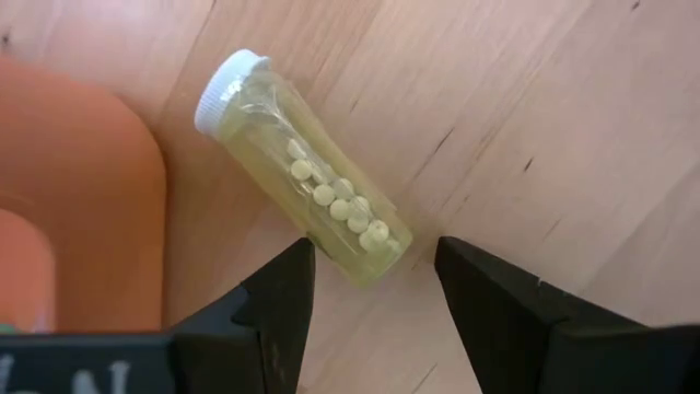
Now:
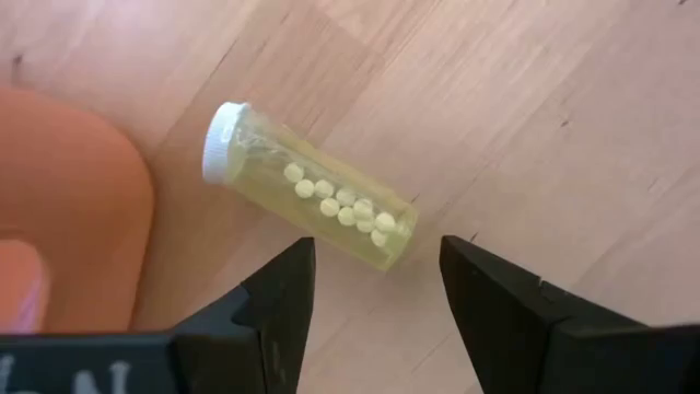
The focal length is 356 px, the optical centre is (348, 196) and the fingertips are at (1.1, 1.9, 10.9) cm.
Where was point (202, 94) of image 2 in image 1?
[196, 50]
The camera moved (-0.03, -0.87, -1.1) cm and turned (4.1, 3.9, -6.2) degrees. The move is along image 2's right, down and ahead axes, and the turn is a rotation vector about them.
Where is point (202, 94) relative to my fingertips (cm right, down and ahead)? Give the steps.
In image 1: (196, 50)
Lens distortion: small
Corrected for the turn = (196, 50) rotated by (-4.1, -3.9, 6.2) degrees = (187, 58)
Disparity in y = 58 - 94 = -36 px
Pixels from centre = 58 - 196 = -138 px
Depth = (focal length * move down - pixels from centre * move ahead) / disparity = (356 * (-0.87) - (-138) * (-1.1)) / (-36) = (-309.72 - 151.8) / (-36) = -461.52 / (-36) = 12.8 cm
Right of the camera = (x - centre x) * depth / focal length = (202 - 348) * 12.8 / 356 = -5.2 cm
Down from the camera = (y - centre y) * depth / focal length = (94 - 196) * 12.8 / 356 = -3.7 cm
From the fingertips = (right, down, depth) - fingertips = (-5.2, -3.7, 12.8) - (1.1, 1.9, 10.9) = (-6.3, -5.6, 1.9) cm
Would the fingertips close on that exact spot? no
